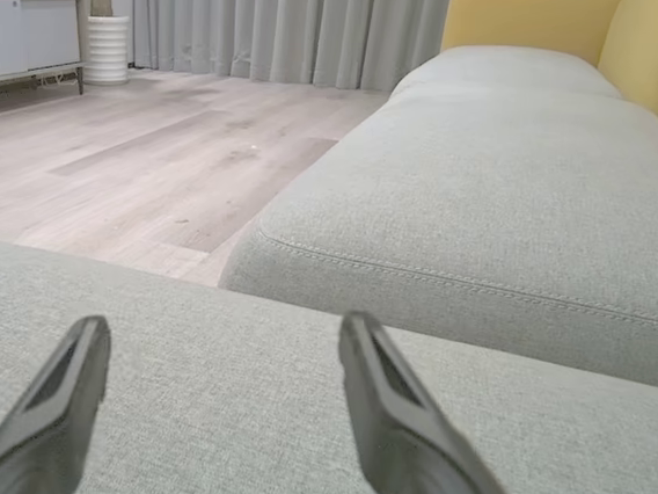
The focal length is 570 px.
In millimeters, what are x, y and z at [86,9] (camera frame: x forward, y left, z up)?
(3085, 1351, 1337)

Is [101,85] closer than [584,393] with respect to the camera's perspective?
No

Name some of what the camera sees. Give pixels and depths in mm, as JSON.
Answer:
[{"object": "pale wood floor", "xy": [124, 158], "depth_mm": 1907}, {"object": "white ribbed pot", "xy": [107, 49], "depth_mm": 3171}]

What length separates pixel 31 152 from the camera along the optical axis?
1891mm

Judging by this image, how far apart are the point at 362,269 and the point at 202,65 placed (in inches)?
146.99

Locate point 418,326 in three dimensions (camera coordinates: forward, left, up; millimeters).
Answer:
(504, -74, -68)

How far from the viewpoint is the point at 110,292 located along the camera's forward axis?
32.9cm

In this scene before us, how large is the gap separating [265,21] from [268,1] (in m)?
0.115

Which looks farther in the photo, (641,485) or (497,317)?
(497,317)

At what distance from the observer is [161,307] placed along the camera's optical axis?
12.47 inches

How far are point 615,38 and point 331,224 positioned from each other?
80.19 inches

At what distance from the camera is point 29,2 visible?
2.441 m

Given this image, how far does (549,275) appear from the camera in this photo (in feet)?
1.657

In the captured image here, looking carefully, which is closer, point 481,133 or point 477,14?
point 481,133

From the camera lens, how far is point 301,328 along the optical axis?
0.315 meters

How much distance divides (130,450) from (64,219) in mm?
1313

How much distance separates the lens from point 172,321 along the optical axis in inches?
11.85

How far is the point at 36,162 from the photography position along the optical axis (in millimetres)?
1792
